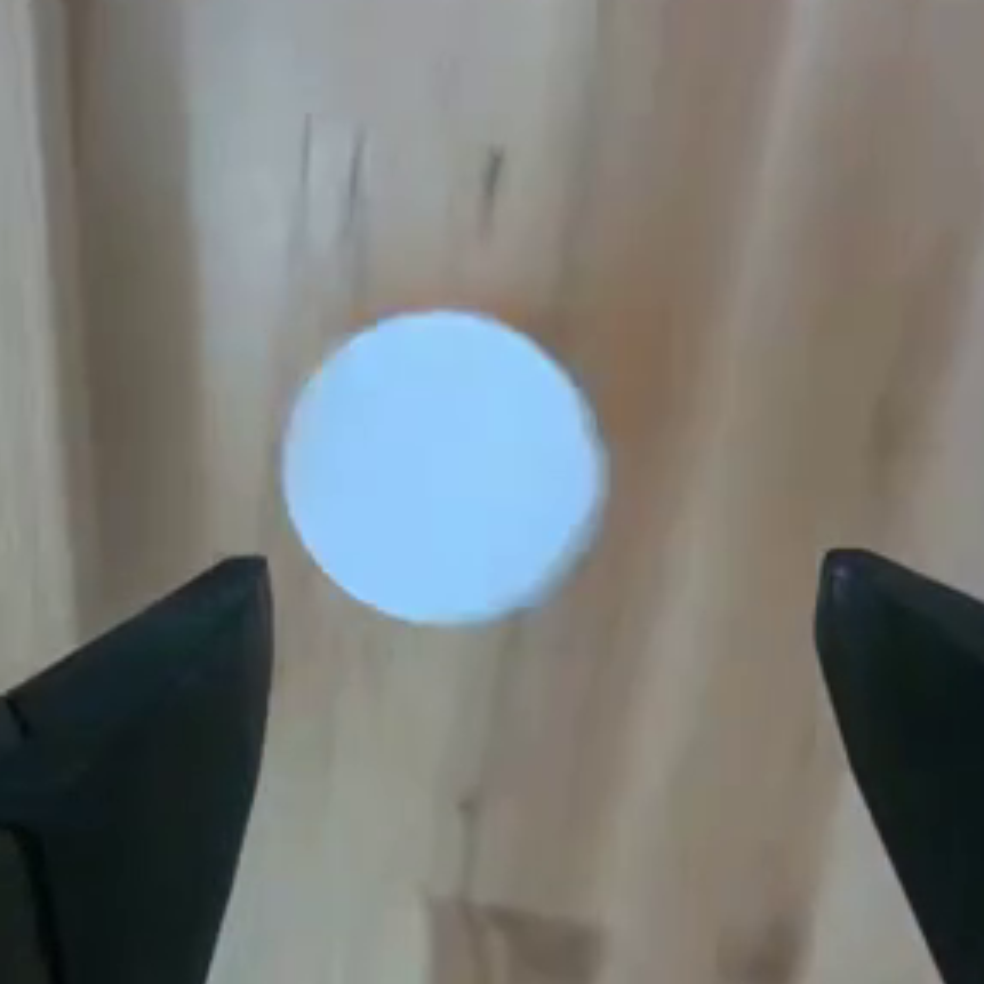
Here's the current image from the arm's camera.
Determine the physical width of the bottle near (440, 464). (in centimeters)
4.7

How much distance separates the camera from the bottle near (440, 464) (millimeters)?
158

